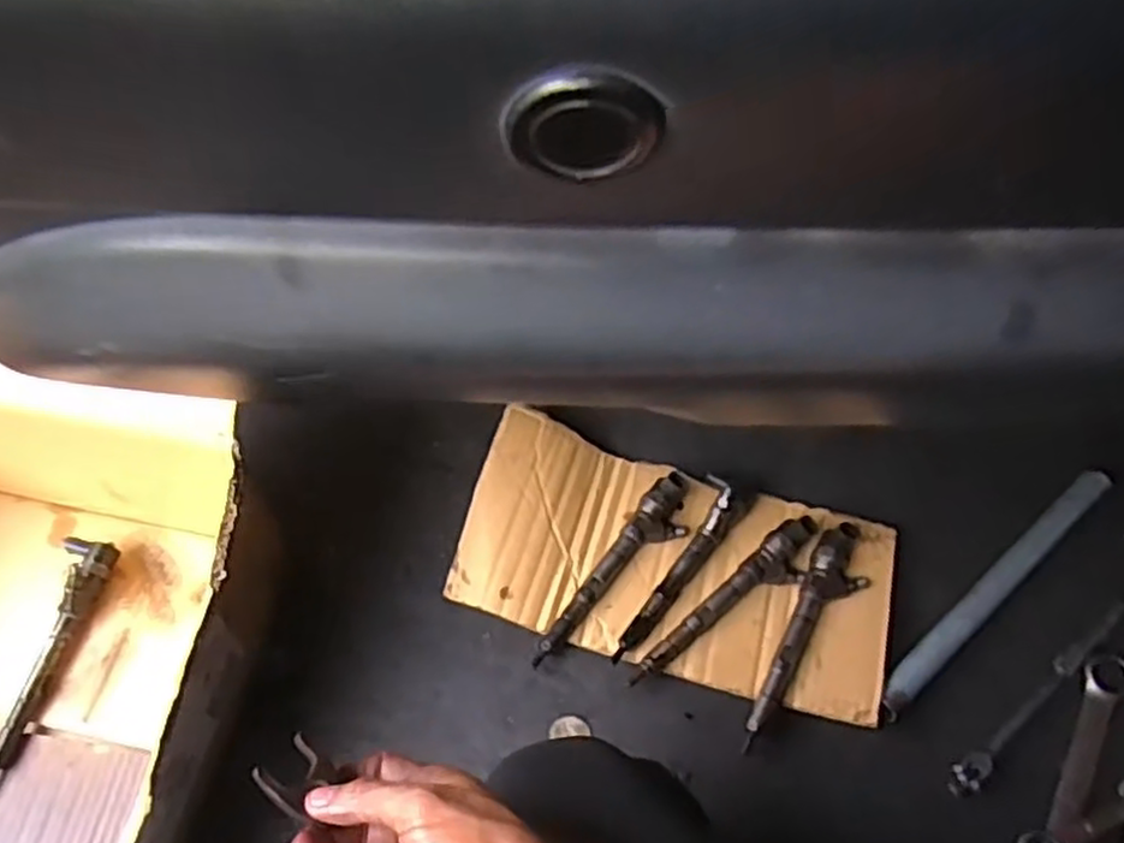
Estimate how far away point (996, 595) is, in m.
0.750
